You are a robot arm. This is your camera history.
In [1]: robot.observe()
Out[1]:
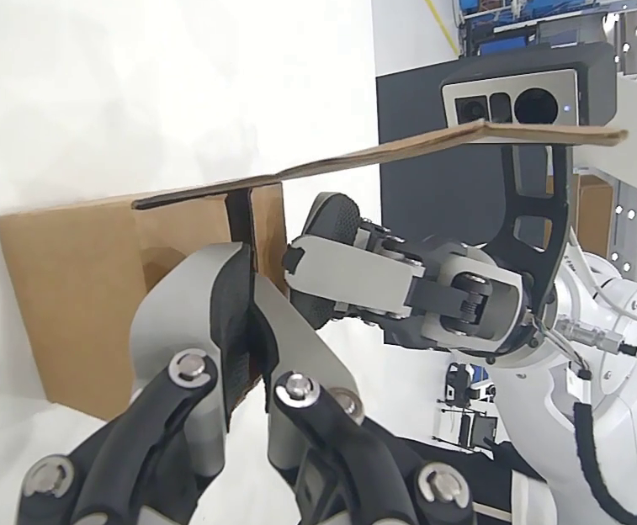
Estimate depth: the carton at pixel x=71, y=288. Measured from the camera, the carton at pixel x=71, y=288 is 12.8 centimetres away.
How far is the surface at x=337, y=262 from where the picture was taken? From the lens, the surface at x=337, y=262 is about 14.8 centimetres away.
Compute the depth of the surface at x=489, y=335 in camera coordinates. In this image, the depth of the surface at x=489, y=335 is roughly 19.5 centimetres.
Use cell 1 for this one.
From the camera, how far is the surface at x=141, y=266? Seen from the camera, the surface at x=141, y=266 lies at a depth of 11.6 centimetres.
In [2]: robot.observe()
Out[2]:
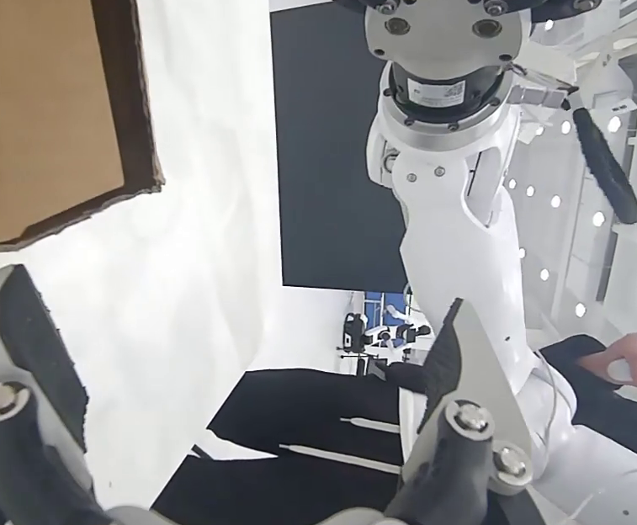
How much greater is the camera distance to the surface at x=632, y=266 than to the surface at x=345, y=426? Measured from the camera, the surface at x=632, y=266 sits behind the surface at x=345, y=426 by 526.7 centimetres.
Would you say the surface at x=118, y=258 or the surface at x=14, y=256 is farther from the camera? In terms of distance to the camera, between the surface at x=118, y=258 and the surface at x=14, y=256 the larger belongs to the surface at x=118, y=258.
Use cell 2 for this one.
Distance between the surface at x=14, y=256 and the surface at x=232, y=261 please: Measured in 3D, the distance from the surface at x=14, y=256 to the surface at x=232, y=261 is 26.1 centimetres.
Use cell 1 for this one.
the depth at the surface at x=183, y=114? The photo places the surface at x=183, y=114 at a depth of 22.6 centimetres.
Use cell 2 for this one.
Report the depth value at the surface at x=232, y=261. The camera sees the surface at x=232, y=261 at a depth of 42.0 centimetres.
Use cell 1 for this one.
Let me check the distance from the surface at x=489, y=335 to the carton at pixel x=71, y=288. The distance from the surface at x=489, y=335 to the carton at pixel x=71, y=288 is 17.7 centimetres.
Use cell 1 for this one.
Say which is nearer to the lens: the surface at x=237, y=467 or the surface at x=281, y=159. Depth-wise, of the surface at x=237, y=467 and the surface at x=281, y=159, the nearer is the surface at x=237, y=467.
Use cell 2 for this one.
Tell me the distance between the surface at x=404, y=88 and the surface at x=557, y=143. The 3D distance between the surface at x=404, y=88 and the surface at x=557, y=143 comes to 753.7 centimetres.
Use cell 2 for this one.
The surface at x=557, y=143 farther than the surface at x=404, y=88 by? Relative to the camera, the surface at x=557, y=143 is deeper than the surface at x=404, y=88 by 645.2 centimetres.
